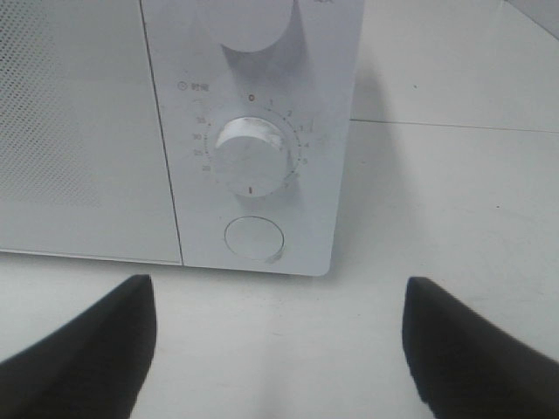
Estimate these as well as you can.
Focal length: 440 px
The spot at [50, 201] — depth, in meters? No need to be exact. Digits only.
0.26
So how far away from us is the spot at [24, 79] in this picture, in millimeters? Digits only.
214
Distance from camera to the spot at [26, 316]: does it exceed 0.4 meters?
No.
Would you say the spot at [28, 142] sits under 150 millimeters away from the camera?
No.
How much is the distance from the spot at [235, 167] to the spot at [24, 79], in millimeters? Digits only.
111
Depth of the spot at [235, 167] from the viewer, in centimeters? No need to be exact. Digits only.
21
